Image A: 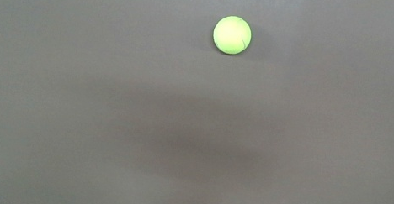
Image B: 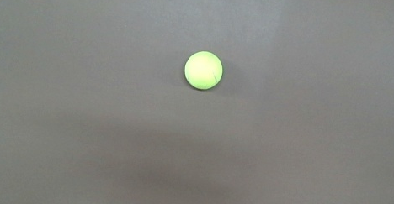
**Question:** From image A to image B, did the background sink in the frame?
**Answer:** yes

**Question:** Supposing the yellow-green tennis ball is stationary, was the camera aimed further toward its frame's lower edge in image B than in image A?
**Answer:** no

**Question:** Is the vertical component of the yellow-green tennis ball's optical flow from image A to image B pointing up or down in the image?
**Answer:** down

